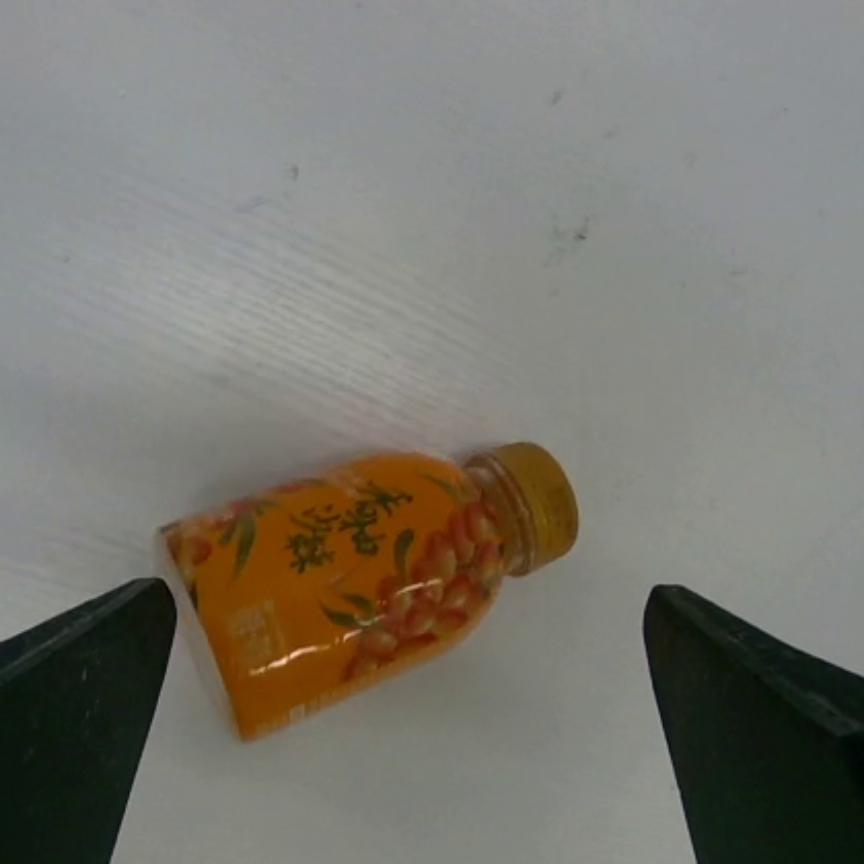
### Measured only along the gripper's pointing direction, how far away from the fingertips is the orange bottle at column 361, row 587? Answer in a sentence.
The approach-axis offset between the TCP and the orange bottle at column 361, row 587 is 3.0 cm.

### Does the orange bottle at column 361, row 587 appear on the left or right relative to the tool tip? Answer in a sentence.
Aligning the TCP with the orange bottle at column 361, row 587 requires a shift to the left.

